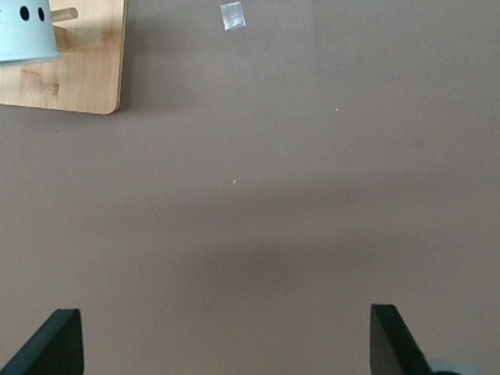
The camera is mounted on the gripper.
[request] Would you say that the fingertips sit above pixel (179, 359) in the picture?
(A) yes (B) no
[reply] (A) yes
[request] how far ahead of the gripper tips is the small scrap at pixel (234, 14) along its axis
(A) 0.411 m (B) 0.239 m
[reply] (A) 0.411 m
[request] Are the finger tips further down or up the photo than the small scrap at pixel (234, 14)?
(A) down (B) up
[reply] (A) down
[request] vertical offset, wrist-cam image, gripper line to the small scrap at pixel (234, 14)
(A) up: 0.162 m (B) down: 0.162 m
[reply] (A) up: 0.162 m
